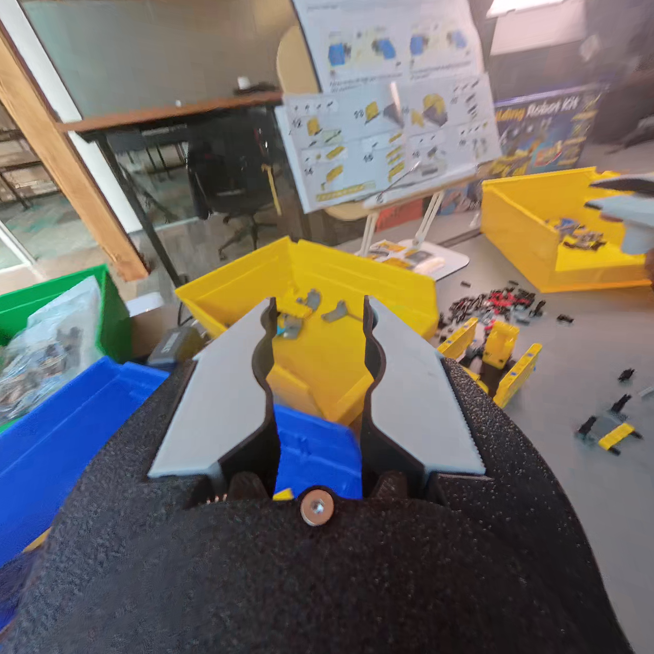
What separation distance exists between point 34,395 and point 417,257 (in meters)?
0.613

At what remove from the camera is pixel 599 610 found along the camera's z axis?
0.044 metres

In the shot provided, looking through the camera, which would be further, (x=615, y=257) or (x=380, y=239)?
(x=380, y=239)

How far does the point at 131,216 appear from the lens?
3.146 m

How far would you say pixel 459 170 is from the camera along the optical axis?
0.448 metres

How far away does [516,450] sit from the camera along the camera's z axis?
67 millimetres

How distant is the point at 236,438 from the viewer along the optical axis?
68 millimetres

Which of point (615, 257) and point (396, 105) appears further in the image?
point (615, 257)

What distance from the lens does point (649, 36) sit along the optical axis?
2.101ft

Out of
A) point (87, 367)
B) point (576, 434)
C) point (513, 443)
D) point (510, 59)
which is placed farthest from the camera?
point (510, 59)

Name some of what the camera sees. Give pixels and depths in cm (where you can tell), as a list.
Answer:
- green bin (109, 301)
- yellow bin (353, 272): 42.4 cm
- blue bin (61, 421): 27.0 cm

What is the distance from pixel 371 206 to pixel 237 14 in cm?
388.6

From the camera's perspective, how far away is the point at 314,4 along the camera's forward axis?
35.3cm

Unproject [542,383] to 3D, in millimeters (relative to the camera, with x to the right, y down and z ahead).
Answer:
(248, 66, 327)

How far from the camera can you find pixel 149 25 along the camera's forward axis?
2.574 metres

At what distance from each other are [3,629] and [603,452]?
510mm

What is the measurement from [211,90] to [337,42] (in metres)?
3.579

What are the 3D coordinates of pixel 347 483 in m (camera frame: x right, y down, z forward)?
(0.017, 0.130, 0.232)
